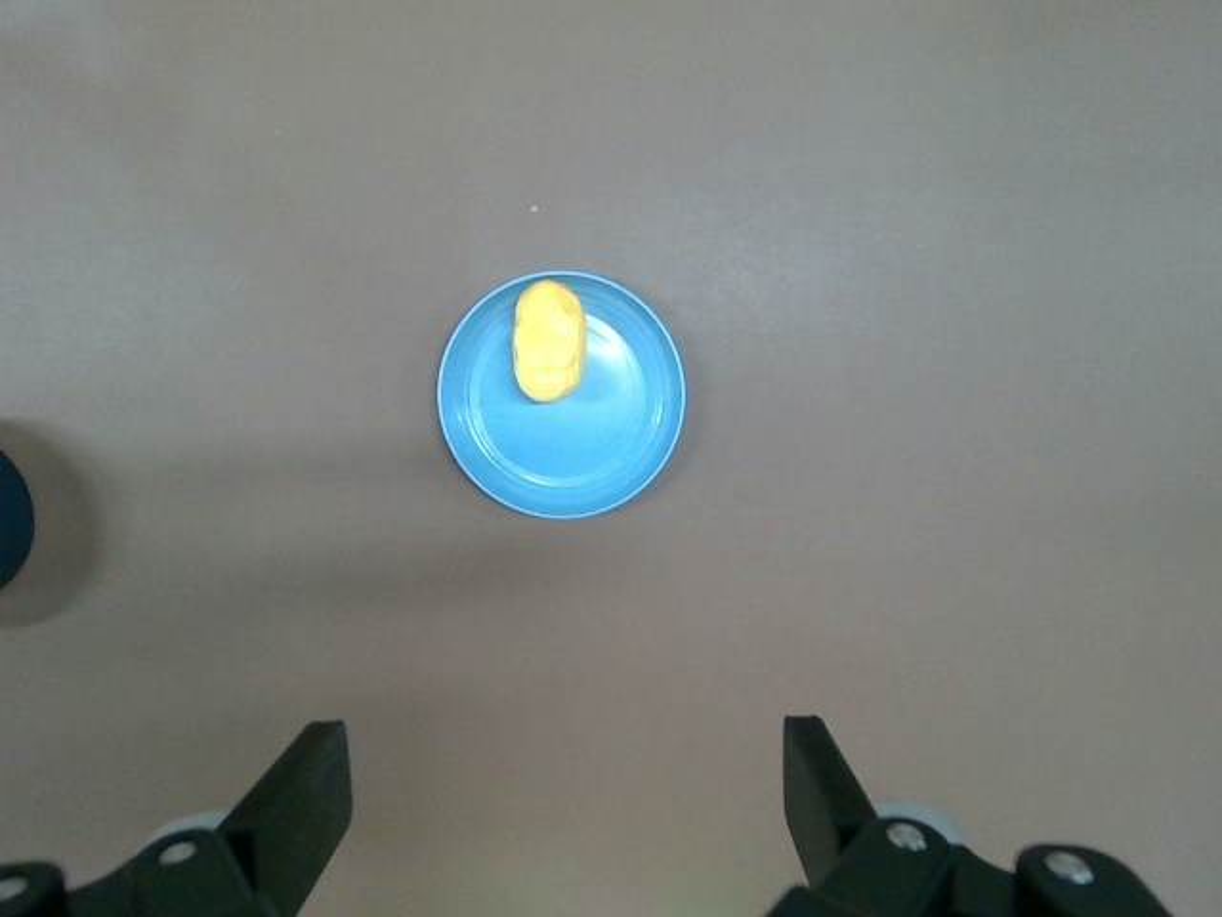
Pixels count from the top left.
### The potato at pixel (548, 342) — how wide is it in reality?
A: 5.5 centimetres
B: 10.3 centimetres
A

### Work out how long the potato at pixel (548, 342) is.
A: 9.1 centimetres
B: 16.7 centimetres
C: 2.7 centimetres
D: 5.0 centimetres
A

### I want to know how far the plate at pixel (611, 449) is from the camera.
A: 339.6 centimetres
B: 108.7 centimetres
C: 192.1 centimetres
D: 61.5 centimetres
D

